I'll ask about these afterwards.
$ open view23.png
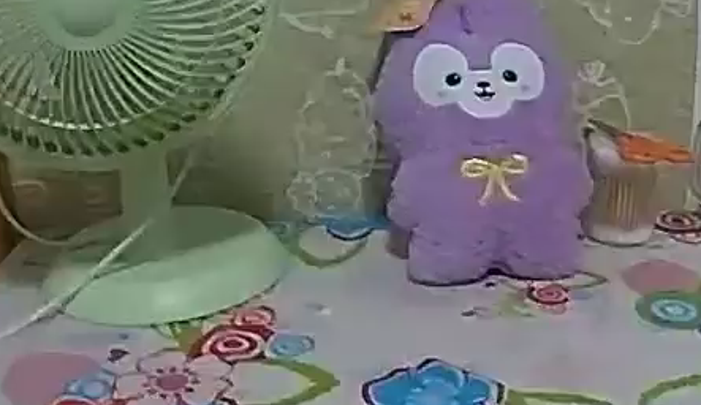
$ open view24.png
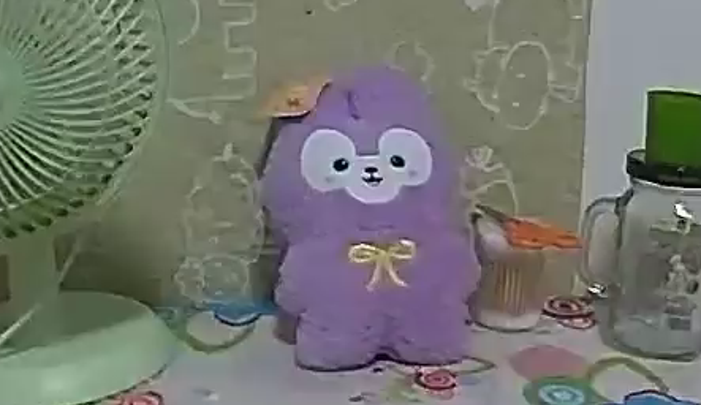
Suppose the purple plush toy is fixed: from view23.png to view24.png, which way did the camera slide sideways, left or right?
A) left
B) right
B)
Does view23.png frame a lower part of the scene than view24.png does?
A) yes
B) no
A)
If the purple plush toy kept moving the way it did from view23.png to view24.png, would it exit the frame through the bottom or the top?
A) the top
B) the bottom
B)
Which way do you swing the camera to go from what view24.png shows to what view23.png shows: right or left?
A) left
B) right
A)
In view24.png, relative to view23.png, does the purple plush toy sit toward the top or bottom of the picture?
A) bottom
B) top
A)
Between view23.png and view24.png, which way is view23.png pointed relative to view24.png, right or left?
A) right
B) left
B)
